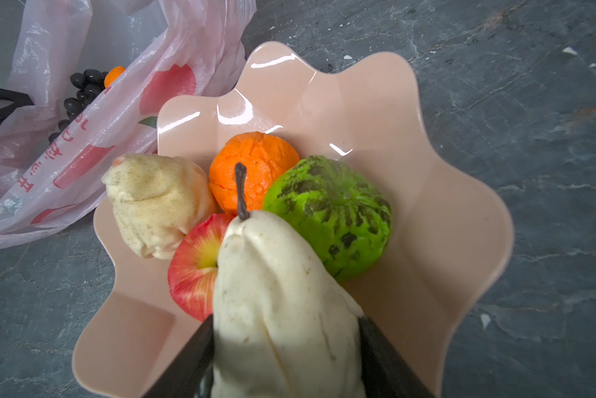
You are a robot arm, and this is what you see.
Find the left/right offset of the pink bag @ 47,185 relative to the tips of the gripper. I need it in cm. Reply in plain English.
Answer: The left/right displacement of the pink bag @ 47,185 relative to the tool tip is 21.7 centimetres left.
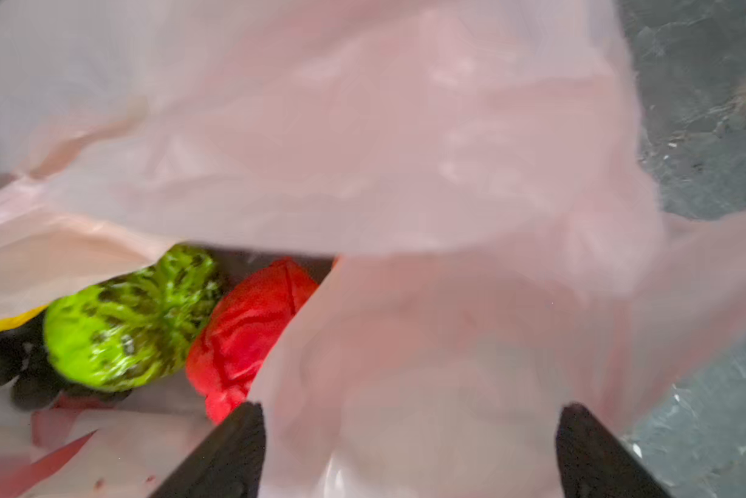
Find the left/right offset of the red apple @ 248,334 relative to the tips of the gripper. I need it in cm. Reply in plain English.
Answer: The left/right displacement of the red apple @ 248,334 relative to the tool tip is 6.7 centimetres left.
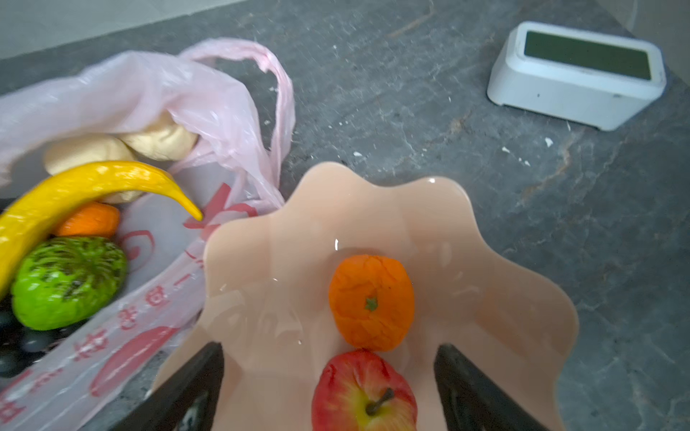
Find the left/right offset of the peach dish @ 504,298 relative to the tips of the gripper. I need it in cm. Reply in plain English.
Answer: The left/right displacement of the peach dish @ 504,298 relative to the tool tip is 12.2 centimetres right.
